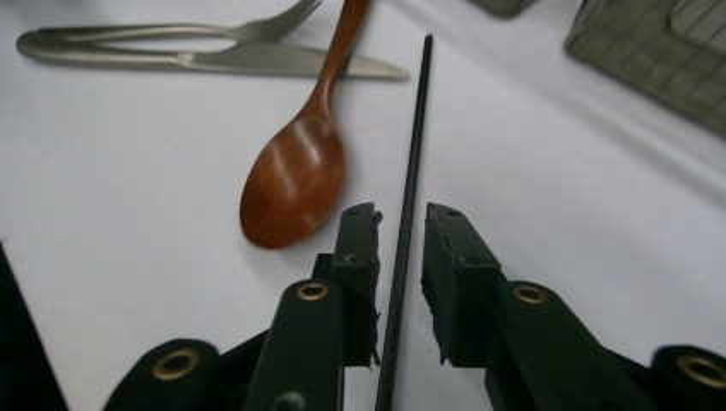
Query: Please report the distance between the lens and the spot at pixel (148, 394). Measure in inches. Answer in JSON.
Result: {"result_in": 2.0}
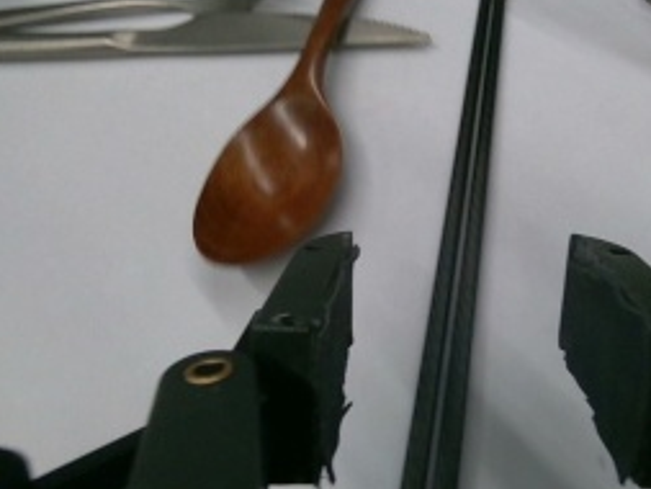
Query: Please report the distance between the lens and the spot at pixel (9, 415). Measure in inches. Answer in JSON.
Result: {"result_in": 6.5}
